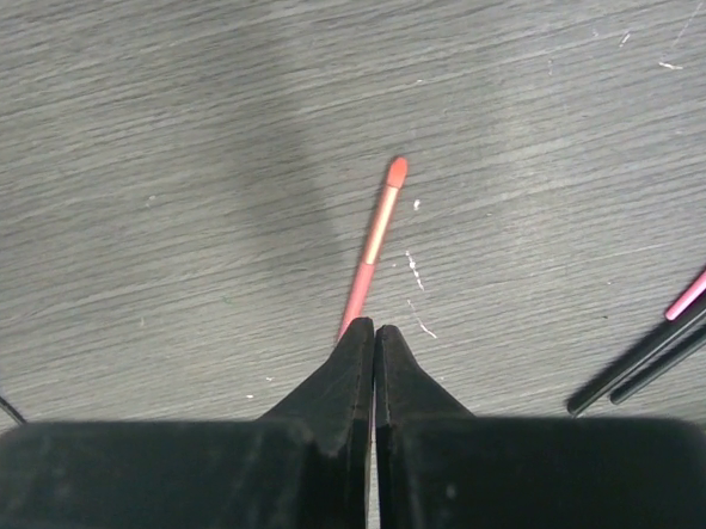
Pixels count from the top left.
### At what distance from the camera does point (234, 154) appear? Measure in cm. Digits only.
17.9

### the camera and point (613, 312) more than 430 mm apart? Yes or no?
no

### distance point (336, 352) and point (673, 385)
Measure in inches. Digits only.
6.6

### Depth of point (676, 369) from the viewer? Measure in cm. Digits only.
20.5

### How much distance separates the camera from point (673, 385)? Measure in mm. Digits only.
207

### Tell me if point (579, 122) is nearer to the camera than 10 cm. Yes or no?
no

